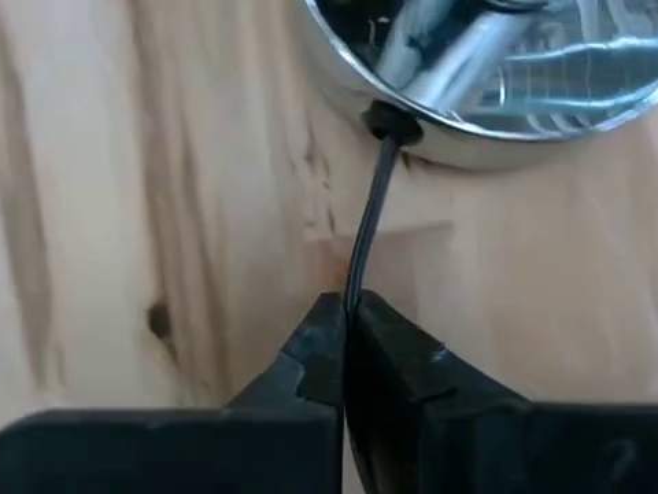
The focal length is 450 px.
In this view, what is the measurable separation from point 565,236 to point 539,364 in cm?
3.1

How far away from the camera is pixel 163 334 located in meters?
0.101

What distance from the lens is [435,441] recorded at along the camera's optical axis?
0.057 meters

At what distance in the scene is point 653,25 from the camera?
0.100 meters

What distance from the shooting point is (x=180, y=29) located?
0.345 feet

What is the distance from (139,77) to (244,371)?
7.3 centimetres

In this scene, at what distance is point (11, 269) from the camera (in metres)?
0.098

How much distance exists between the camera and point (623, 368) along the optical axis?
0.111 m

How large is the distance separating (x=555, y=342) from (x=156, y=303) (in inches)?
3.72

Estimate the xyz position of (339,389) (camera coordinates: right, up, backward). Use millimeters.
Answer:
(1, -20, -64)

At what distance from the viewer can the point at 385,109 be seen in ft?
0.315

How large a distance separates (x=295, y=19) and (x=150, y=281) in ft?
0.233

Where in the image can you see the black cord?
[351,291]

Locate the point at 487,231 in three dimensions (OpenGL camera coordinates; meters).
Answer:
(0.038, 0.004, -0.110)

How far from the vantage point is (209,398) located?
0.333 ft
